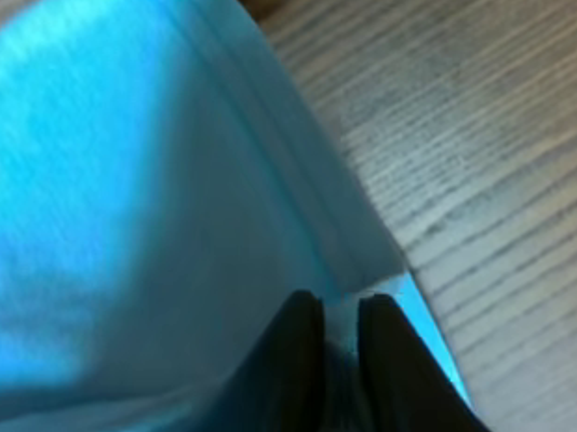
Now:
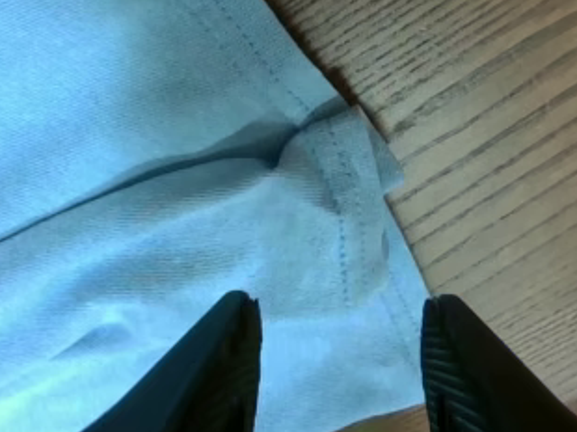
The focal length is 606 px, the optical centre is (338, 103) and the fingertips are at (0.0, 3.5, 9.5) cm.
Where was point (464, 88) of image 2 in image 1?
[488, 197]
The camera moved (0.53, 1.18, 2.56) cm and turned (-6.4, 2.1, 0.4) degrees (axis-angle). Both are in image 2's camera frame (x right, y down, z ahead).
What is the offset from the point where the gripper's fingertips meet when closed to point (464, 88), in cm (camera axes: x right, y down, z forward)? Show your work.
Same point in image 1: (488, 197)
Lens distortion: small
Without the rotation = (488, 197) rotated by (6.4, -2.1, -0.4) degrees = (464, 127)
Shift in y = 127 - 88 = 39 px
Pixels from centre = 127 - 103 = 24 px
Depth = (focal length · move down - pixels from centre · move ahead) / shift = (606 · 1.18 - 24 · 2.56) / 39 = (715.08 - 61.44) / 39 = 653.64 / 39 = 16.8 cm
Right of the camera = (x - centre x) · depth / focal length = (464 - 338) · 16.8 / 606 = 3.5 cm
Down from the camera = (y - centre y) · depth / focal length = (88 - 103) · 16.8 / 606 = -0.4 cm
From the fingertips = (right, down, depth) - fingertips = (3.5, -0.4, 16.8) - (0.0, 3.5, 9.5) = (3.5, -3.9, 7.3) cm
Between the fingers? no
